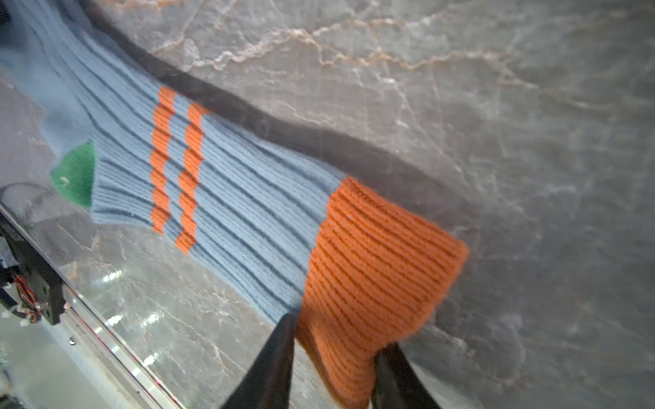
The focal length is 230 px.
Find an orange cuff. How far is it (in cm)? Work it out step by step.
Position in the image: (365, 277)
Opposite edges: (309, 266), (415, 331)
Size in the image = √((415 − 309)² + (331 − 266)²) = 124 px
Physical size ≈ 4.2 cm
Depth = focal length × physical size / size in the image = 230 × 4.2 / 124 = 7.8 cm
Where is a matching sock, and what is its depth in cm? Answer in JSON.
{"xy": [319, 250], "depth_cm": 8.7}
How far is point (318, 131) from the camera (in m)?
0.087
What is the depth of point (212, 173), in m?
0.103
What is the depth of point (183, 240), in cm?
11.8
